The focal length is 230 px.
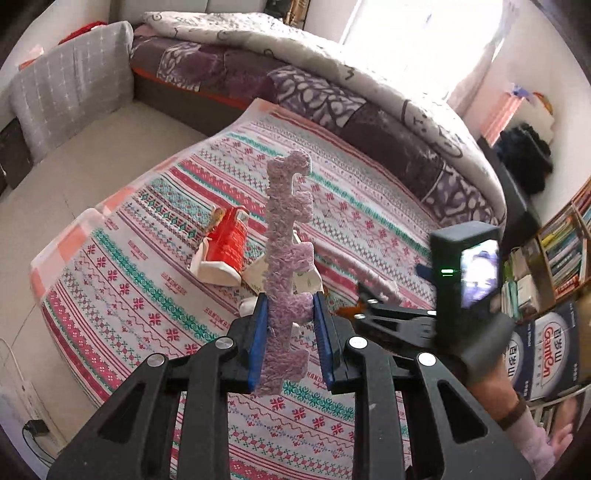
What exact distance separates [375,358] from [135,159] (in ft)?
3.105

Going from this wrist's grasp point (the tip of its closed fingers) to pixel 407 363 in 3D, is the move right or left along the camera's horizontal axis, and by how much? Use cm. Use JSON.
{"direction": "right", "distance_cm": 4.4}

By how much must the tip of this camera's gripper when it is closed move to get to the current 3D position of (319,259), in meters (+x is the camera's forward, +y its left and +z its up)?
(0.194, -0.041, 0.013)

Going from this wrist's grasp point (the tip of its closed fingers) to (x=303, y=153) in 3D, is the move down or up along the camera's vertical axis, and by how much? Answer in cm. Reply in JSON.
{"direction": "up", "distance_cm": 8.7}

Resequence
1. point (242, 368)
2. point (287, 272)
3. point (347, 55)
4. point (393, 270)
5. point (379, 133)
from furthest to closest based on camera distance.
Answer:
1. point (347, 55)
2. point (379, 133)
3. point (393, 270)
4. point (287, 272)
5. point (242, 368)

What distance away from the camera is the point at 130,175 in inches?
25.17

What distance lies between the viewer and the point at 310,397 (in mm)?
222

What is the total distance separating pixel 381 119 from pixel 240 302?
1.755 ft

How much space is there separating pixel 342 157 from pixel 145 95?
42.38 inches

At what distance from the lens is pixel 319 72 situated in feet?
1.741

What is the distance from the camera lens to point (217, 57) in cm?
53.7

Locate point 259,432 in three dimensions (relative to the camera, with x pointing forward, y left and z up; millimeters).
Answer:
(187, 35, -207)

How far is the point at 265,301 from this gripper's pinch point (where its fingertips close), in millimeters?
22

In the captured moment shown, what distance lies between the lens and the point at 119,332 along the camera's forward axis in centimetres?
19.6

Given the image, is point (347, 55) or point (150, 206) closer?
point (150, 206)

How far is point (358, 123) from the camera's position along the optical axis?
486mm

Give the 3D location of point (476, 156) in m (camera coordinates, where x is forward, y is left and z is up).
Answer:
(0.476, -0.556, 0.266)

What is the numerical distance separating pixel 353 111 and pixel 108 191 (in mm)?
803

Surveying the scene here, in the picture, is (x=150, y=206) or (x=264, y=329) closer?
(x=264, y=329)

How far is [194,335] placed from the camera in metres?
0.227

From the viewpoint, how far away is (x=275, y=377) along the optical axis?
110mm

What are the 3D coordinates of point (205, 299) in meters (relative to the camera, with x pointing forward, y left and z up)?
(0.252, 0.101, -0.065)

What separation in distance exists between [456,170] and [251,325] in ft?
2.125

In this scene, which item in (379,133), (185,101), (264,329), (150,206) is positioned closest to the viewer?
(264,329)

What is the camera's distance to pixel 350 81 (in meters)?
0.505

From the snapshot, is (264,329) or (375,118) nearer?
(264,329)

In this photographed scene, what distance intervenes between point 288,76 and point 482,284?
0.646 meters
